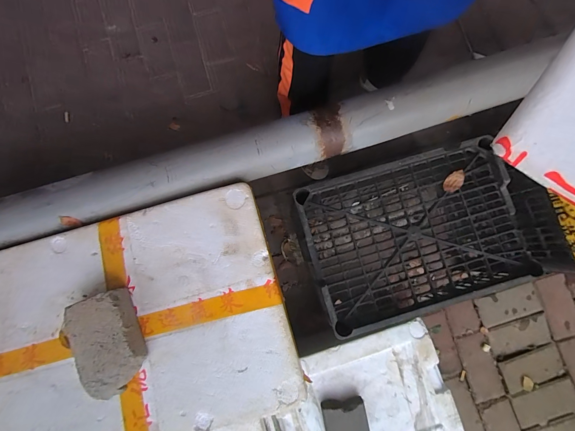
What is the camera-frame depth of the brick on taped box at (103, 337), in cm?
55.0
